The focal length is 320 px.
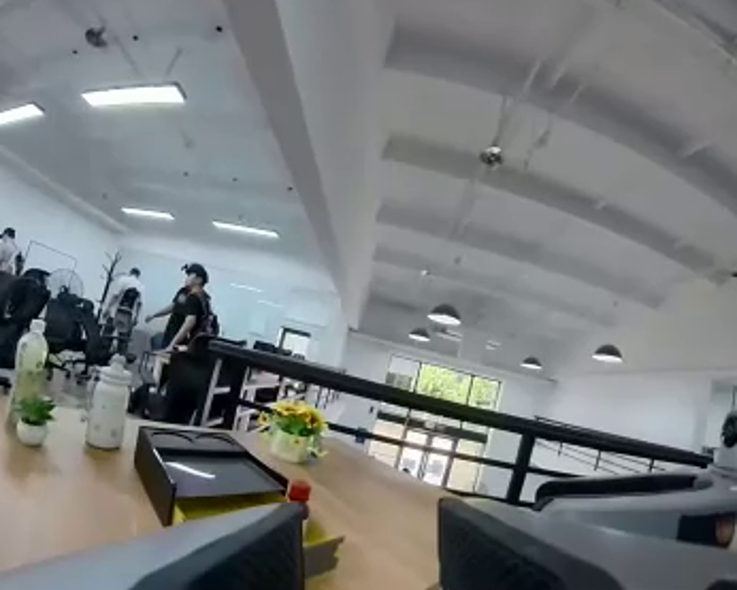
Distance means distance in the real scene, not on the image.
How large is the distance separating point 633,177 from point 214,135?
493.7cm

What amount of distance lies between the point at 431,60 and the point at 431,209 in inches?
93.95

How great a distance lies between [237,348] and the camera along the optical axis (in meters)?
1.409

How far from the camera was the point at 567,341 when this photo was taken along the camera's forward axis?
234.12 inches

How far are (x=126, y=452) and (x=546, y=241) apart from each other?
17.142 feet

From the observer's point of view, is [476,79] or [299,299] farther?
[299,299]

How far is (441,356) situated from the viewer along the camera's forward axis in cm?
604.8

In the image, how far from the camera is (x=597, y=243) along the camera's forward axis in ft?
13.468

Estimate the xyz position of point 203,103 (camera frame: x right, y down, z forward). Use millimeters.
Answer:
(-1828, -2206, 3237)

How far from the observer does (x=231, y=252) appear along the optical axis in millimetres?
5630

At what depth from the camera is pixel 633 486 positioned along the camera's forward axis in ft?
0.362

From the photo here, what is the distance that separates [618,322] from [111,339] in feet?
27.810

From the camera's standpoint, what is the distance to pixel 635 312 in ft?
16.681

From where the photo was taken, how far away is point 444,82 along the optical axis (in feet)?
8.689

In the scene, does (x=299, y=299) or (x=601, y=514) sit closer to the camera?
(x=601, y=514)

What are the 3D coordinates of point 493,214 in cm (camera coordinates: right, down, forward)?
(170.4, -115.3, 429.5)

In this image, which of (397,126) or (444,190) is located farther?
(444,190)
